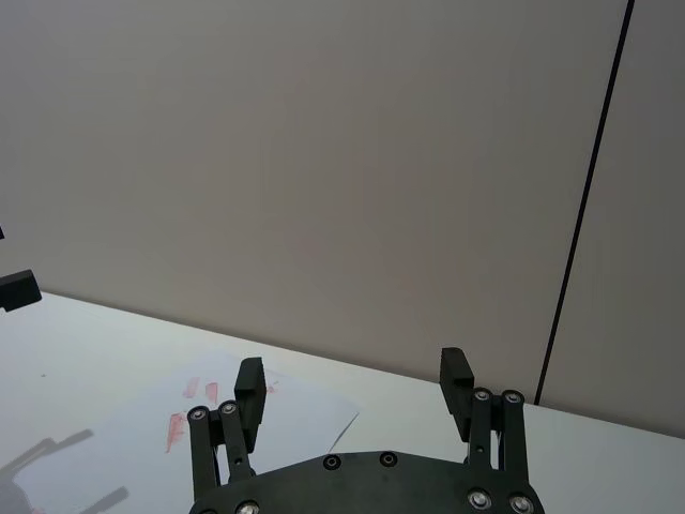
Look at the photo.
* **depth of the surface at (203,210) (centimetres):** 52.0
* **lens-to-surface at (370,107) distance (centimetres):** 42.8
* **the surface at (563,168) depth (from camera) (centimetres):** 39.3
* **the surface at (529,322) depth from viewpoint (centimetres):** 44.4
